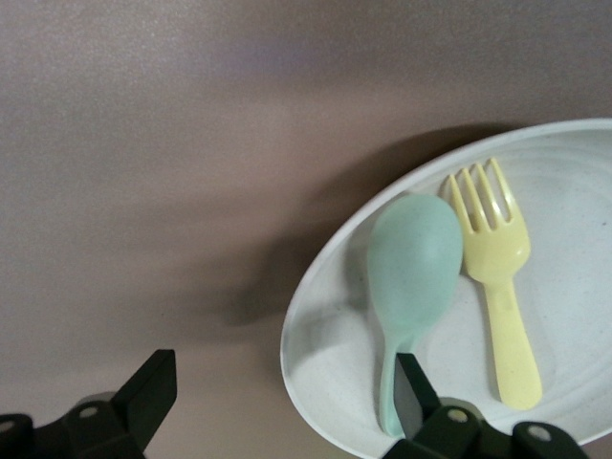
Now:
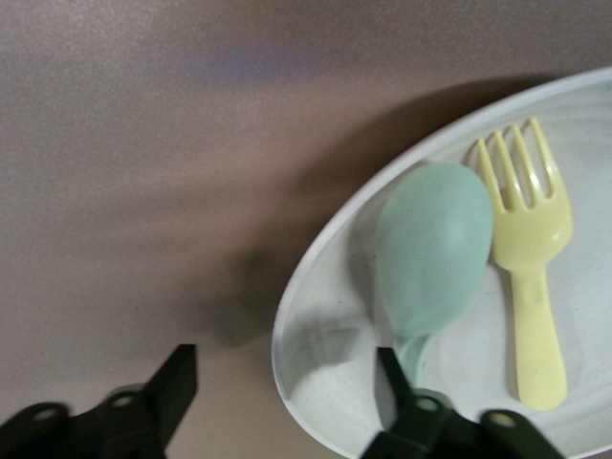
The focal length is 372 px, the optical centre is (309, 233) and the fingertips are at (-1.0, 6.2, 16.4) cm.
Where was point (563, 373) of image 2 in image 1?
[538, 375]
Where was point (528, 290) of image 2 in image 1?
[499, 299]
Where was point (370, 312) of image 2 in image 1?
[365, 318]
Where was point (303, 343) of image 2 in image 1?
[306, 344]
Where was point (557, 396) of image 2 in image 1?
[533, 397]
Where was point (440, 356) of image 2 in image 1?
[427, 359]
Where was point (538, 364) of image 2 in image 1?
[514, 367]
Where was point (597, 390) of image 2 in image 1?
[570, 392]
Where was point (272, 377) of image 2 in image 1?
[279, 373]
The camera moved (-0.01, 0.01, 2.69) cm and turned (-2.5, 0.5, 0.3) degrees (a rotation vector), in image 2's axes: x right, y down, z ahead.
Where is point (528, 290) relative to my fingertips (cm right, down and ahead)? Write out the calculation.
In image 1: (499, 299)
Lens distortion: small
With the camera's turn undone = (499, 299) rotated by (2.5, -0.5, -0.3) degrees = (494, 281)
Parallax in x = 494 - 528 = -34 px
Pixels from centre = 494 - 309 = 185 px
Depth = (focal length * move right - pixels from centre * move ahead) / parallax = (372 * (-0.01) - 185 * 2.69) / (-34) = (-3.72 - 497.65) / (-34) = -501.37 / (-34) = 14.7 cm
Right of the camera = (x - centre x) * depth / focal length = (528 - 309) * 14.7 / 372 = 8.7 cm
Down from the camera = (y - centre y) * depth / focal length = (290 - 233) * 14.7 / 372 = 2.3 cm
From the fingertips = (right, down, depth) - fingertips = (8.7, 2.3, 14.7) - (-1.0, 6.2, 16.4) = (9.7, -3.9, -1.7) cm
Would the fingertips close on that exact spot? no
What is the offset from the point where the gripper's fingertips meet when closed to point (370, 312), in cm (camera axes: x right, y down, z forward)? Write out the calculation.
In image 1: (365, 318)
Lens distortion: small
With the camera's turn undone = (365, 318) rotated by (2.5, -0.5, -0.3) degrees = (362, 301)
Parallax in y = 301 - 312 = -11 px
Pixels from centre = 301 - 233 = 68 px
Depth = (focal length * move down - pixels from centre * move ahead) / parallax = (372 * 0.01 - 68 * 2.69) / (-11) = (3.72 - 182.92) / (-11) = -179.2 / (-11) = 16.3 cm
Right of the camera = (x - centre x) * depth / focal length = (370 - 309) * 16.3 / 372 = 2.7 cm
Down from the camera = (y - centre y) * depth / focal length = (312 - 233) * 16.3 / 372 = 3.5 cm
From the fingertips = (right, down, depth) - fingertips = (2.7, 3.5, 16.3) - (-1.0, 6.2, 16.4) = (3.7, -2.7, -0.1) cm
Would the fingertips close on that exact spot? no
